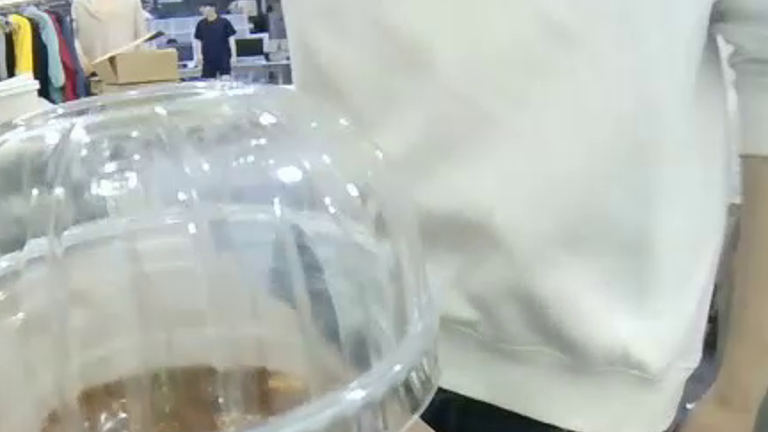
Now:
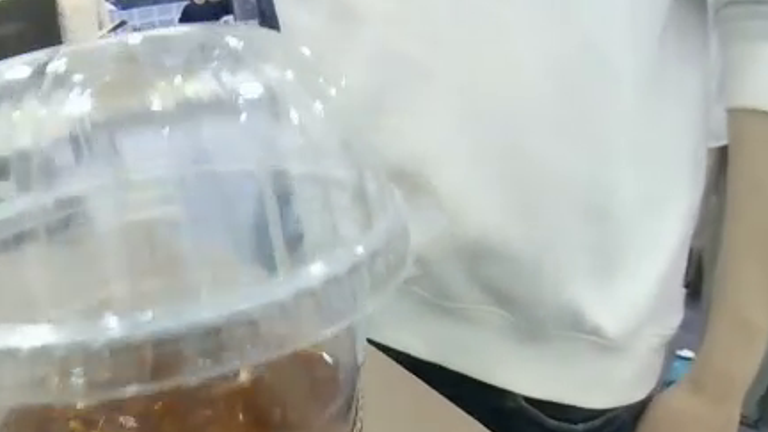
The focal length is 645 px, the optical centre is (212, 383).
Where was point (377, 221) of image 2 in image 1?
moved
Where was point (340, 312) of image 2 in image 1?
moved
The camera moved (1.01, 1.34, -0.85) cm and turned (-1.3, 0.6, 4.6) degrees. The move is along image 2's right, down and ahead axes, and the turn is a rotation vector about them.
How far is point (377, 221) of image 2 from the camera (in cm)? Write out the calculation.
In image 1: it moved, so can't triangulate
Estimated depth ~ 8.8 cm
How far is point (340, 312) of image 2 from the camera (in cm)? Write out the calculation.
In image 1: it moved, so can't triangulate
Estimated depth ~ 8.4 cm
